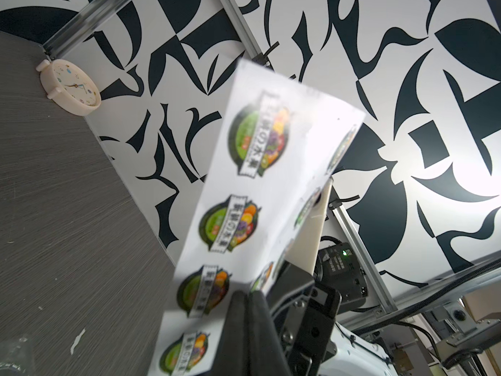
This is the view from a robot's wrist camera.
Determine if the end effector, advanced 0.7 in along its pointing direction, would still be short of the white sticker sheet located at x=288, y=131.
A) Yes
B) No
B
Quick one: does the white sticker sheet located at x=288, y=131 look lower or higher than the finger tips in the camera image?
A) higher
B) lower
A
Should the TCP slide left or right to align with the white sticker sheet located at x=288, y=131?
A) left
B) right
B
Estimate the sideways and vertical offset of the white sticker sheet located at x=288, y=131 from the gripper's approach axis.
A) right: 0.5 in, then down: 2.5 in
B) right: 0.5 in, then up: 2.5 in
B
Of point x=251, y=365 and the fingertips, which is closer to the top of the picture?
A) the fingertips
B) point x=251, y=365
A
